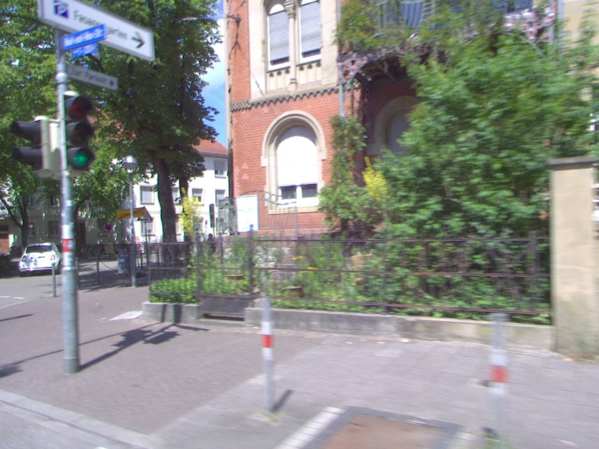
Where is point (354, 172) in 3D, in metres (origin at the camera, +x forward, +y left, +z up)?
(12.32, -1.51, 1.34)

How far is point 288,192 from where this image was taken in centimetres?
1374

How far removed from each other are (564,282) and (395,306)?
226cm

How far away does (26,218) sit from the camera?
45.9m

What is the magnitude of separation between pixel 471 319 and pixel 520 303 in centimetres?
60

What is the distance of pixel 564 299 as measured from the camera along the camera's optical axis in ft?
15.7

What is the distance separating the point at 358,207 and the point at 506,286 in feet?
15.7

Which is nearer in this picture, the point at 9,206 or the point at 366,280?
the point at 366,280

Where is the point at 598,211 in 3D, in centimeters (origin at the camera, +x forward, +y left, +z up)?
(471, -320, 14)

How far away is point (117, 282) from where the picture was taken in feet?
52.8

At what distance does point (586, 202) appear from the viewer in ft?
15.4

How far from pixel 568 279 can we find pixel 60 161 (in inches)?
233

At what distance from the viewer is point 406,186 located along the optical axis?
626cm

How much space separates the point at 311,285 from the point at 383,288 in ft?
4.91

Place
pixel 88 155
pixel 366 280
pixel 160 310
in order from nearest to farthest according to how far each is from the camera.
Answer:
pixel 88 155 → pixel 366 280 → pixel 160 310

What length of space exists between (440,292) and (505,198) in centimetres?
204

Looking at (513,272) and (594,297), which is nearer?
(594,297)

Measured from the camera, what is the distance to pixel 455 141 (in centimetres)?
561

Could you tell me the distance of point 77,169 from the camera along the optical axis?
17.3ft

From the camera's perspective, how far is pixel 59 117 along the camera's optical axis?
537 centimetres

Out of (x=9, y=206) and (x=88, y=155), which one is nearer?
(x=88, y=155)

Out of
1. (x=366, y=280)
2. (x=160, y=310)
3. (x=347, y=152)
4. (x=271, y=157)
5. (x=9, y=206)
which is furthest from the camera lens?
(x=9, y=206)

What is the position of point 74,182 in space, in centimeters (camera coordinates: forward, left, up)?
(548, 260, 47)
